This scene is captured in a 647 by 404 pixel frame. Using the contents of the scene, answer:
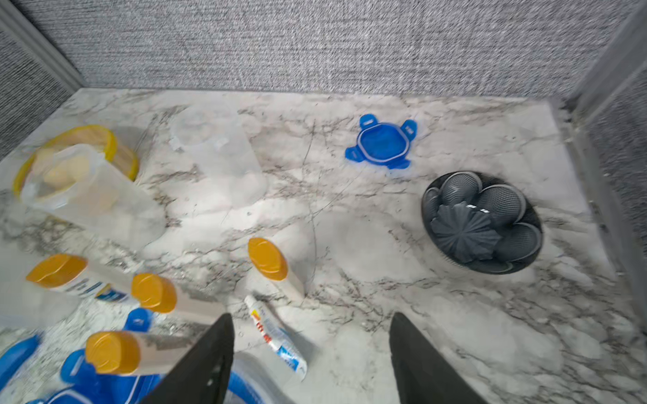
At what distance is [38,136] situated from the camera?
1.767ft

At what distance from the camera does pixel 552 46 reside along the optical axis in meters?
0.358

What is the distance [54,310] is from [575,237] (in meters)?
0.698

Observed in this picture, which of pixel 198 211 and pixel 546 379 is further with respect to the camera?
pixel 198 211

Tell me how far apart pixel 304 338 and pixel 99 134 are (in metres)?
0.513

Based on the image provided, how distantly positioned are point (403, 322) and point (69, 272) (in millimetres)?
316

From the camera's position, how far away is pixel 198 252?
1.118 feet

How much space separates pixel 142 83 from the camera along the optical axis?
2.024 feet

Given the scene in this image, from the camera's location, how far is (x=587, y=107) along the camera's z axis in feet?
1.186

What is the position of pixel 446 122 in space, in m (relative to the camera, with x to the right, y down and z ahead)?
(0.210, -0.129, 0.406)

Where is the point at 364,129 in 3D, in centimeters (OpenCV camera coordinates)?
(7.1, -12.2, 41.5)

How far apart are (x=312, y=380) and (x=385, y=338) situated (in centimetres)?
9.0

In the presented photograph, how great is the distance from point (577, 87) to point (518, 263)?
0.337 metres

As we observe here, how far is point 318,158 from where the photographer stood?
15.81 inches

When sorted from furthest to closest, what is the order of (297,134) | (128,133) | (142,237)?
(128,133) → (297,134) → (142,237)

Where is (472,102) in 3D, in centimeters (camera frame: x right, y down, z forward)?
(26.3, -16.5, 42.0)

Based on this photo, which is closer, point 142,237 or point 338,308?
point 338,308

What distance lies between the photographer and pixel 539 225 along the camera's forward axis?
0.810 feet

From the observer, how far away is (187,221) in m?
0.369

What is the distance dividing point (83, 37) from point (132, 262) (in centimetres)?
62.0

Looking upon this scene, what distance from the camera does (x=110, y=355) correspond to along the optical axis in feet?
0.571

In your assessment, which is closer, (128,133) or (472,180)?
(472,180)

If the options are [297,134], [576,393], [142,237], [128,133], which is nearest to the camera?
[576,393]
